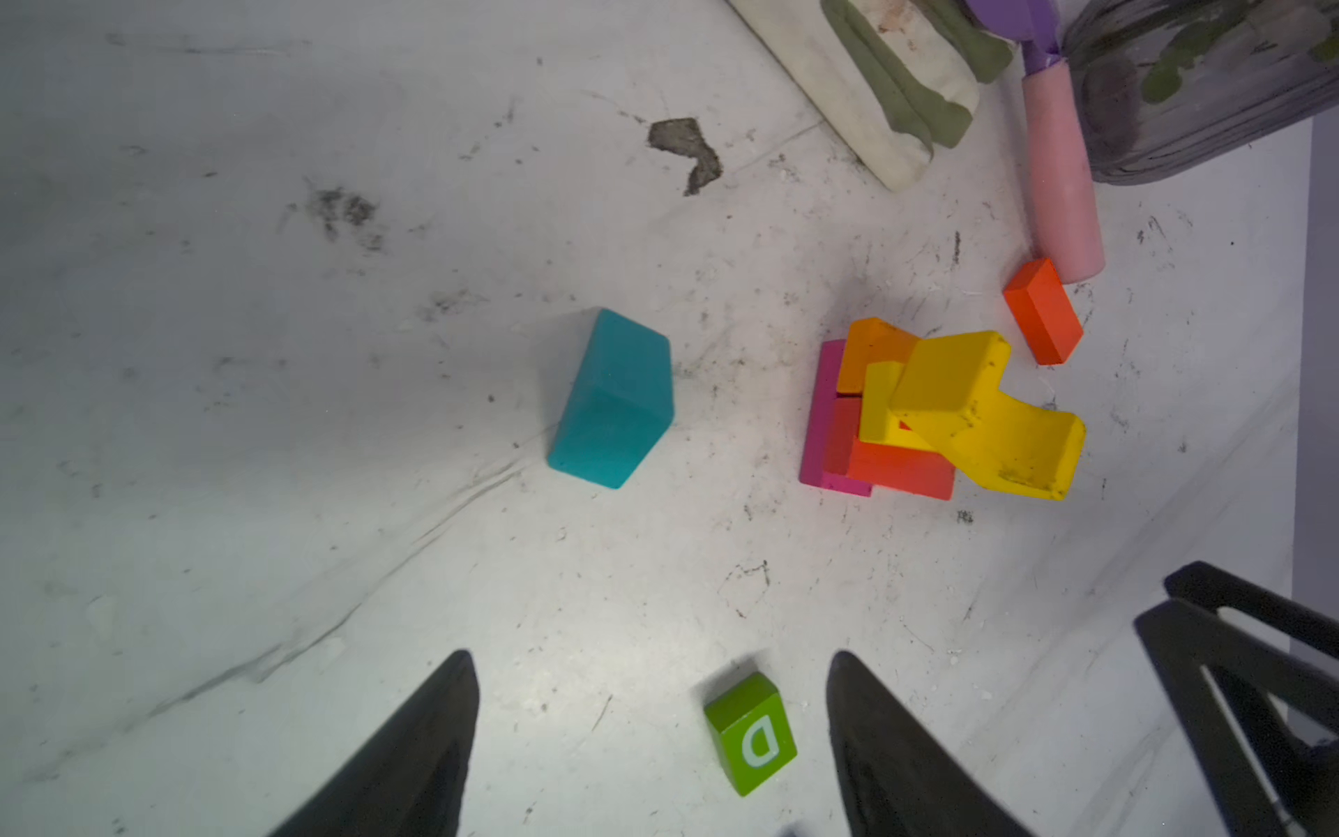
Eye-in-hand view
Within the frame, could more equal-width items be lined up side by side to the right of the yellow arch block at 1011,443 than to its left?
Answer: no
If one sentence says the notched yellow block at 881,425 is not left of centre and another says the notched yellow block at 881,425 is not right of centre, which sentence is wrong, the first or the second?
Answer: the second
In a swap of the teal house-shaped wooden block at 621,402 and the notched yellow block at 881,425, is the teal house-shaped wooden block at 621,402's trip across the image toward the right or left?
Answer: right
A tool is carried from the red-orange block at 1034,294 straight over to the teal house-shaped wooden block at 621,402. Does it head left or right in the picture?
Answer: left
